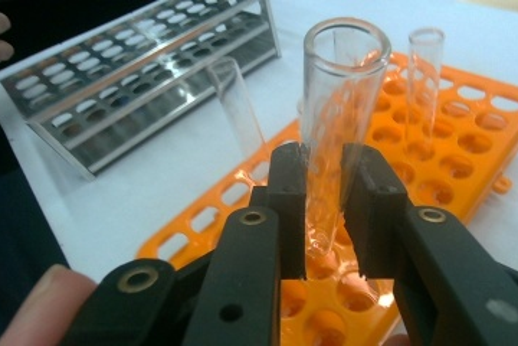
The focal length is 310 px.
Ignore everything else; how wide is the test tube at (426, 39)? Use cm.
1.3 cm

